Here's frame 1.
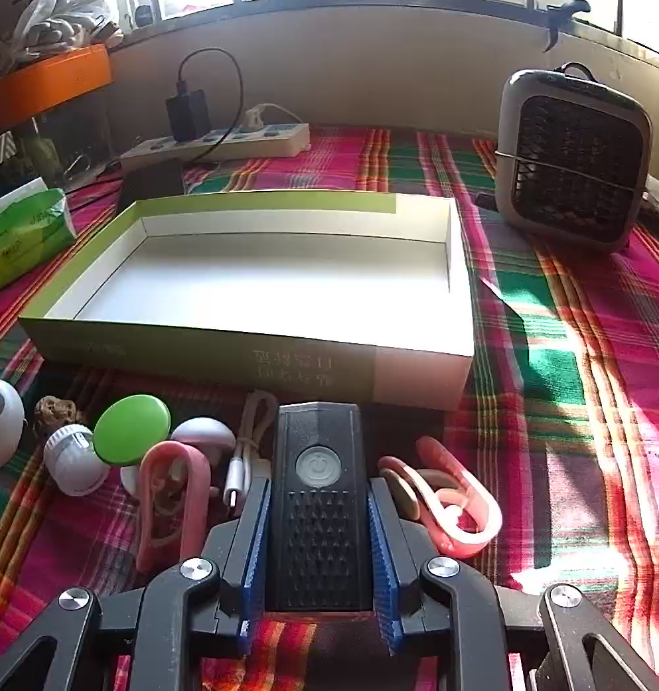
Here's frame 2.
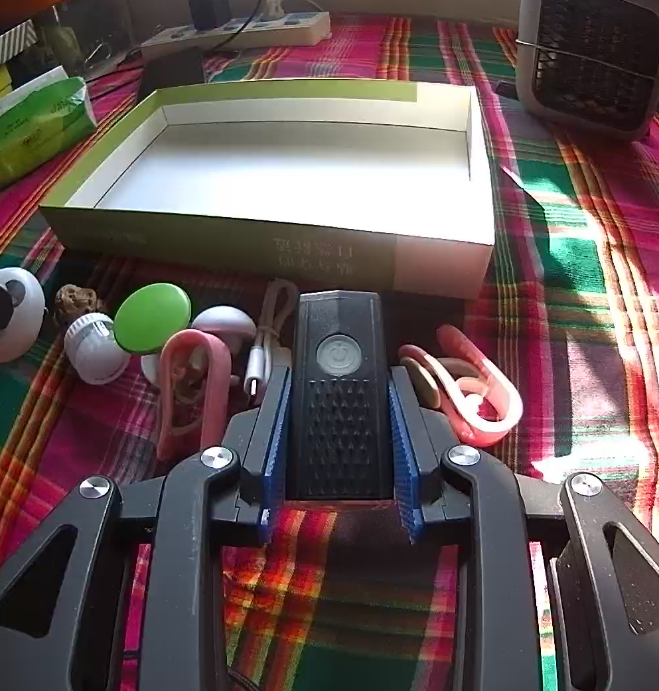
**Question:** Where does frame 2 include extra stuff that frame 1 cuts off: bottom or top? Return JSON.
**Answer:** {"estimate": "bottom"}

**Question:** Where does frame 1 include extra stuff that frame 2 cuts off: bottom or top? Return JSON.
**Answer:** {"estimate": "top"}

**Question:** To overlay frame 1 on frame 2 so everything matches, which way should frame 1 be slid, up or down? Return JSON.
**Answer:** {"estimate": "up"}

